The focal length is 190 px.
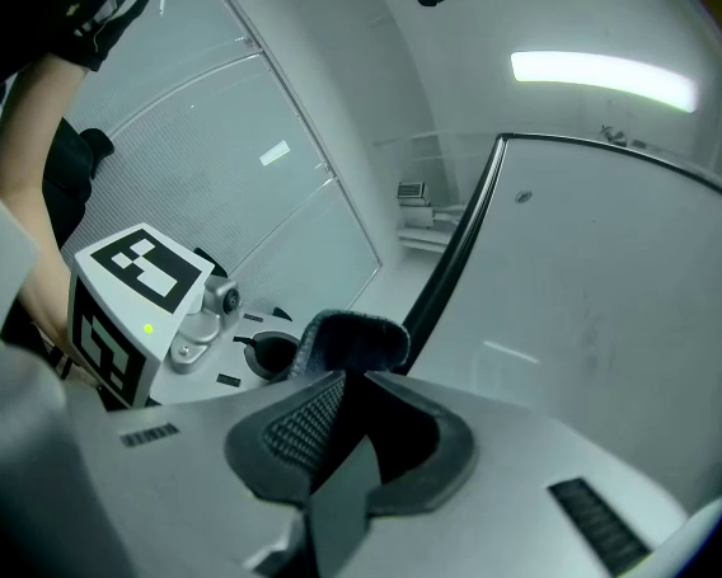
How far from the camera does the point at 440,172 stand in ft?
6.923

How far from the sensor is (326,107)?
1.185 m

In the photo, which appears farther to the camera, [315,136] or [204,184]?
[315,136]

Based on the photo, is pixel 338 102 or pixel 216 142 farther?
pixel 338 102

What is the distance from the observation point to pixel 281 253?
140.8 centimetres

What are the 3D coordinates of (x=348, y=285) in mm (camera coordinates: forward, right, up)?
(2049, -129, 40)

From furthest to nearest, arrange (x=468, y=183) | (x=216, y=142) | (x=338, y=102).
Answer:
(x=468, y=183)
(x=338, y=102)
(x=216, y=142)

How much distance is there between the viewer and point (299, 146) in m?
1.206

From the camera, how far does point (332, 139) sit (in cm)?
135.0

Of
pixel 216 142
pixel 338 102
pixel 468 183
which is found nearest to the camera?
pixel 216 142

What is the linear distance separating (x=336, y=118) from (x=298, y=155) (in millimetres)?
520

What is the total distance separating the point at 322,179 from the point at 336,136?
0.418m

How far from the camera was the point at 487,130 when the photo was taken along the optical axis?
4.619 feet

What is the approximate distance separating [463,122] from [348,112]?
122.7cm

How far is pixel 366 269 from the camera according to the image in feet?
7.169

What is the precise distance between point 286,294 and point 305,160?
3.594ft

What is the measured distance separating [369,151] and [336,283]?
1381 mm

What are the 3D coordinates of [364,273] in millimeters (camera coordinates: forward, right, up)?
(2175, 36, 173)

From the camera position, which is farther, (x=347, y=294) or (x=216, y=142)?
(x=347, y=294)

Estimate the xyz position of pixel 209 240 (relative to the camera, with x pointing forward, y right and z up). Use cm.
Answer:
(100.1, -96.3, 29.8)

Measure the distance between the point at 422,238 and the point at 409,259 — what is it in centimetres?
45.4

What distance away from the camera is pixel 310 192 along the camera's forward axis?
1418 mm

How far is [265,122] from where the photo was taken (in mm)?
965
